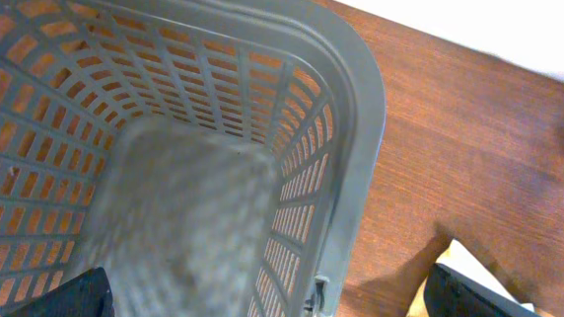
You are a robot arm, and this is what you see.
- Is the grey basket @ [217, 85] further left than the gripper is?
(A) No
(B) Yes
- B
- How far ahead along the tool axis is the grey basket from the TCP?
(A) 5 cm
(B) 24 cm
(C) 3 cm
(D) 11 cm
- B
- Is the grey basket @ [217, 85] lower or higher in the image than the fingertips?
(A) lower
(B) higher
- B
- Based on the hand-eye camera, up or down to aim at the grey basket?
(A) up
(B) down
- A
